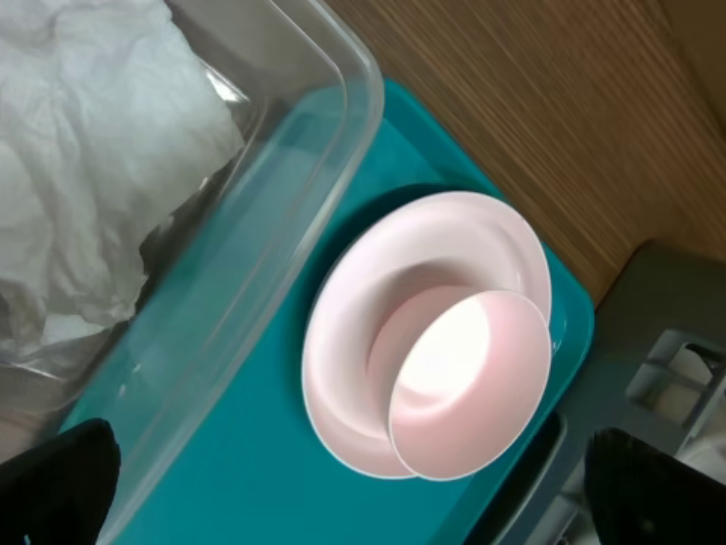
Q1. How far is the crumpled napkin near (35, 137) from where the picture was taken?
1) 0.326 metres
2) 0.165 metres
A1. 2

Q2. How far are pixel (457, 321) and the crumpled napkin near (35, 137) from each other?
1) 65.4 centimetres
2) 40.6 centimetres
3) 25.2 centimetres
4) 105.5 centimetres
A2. 3

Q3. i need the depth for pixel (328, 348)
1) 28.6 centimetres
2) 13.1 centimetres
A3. 1

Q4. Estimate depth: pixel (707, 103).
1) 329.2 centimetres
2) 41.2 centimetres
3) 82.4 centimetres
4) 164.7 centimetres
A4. 2

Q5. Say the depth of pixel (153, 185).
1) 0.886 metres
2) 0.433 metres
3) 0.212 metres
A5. 3

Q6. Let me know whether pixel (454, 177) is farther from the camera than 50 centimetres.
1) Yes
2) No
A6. 2

